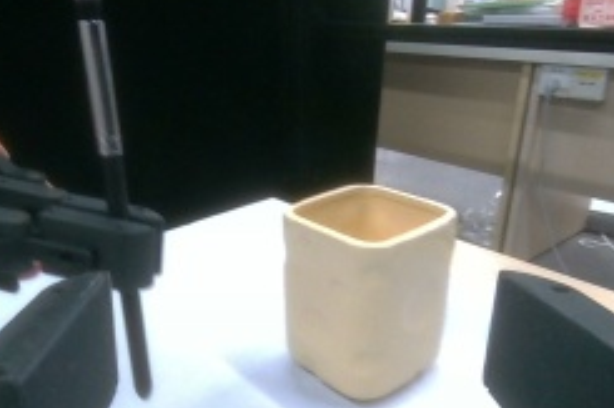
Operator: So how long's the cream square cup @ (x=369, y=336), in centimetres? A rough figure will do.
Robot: 14 centimetres
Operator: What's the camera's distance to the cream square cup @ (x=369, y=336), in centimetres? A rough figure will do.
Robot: 31 centimetres
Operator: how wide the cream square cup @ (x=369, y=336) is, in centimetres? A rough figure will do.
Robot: 10 centimetres
